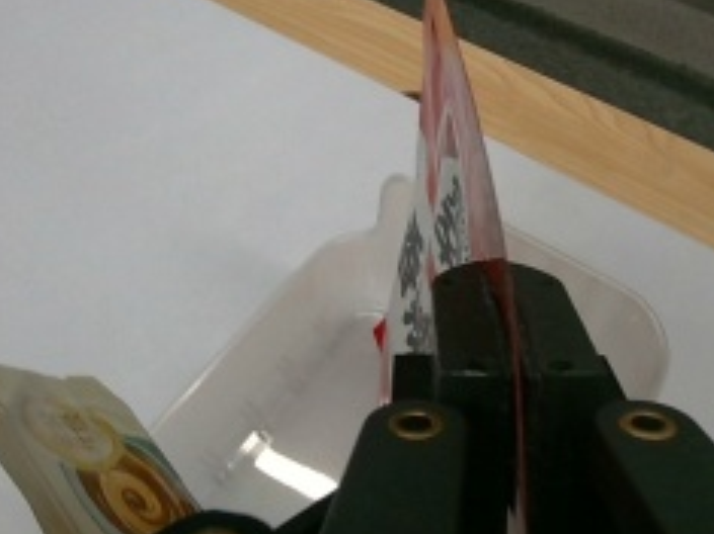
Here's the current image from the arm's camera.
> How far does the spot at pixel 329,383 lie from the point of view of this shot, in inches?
I'd estimate 12.1 in.
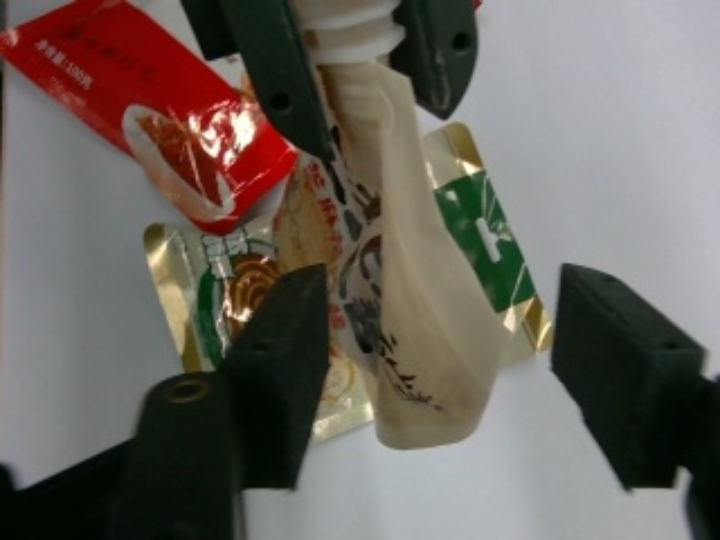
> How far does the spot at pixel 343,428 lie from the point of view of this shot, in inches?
I'd estimate 9.1 in.
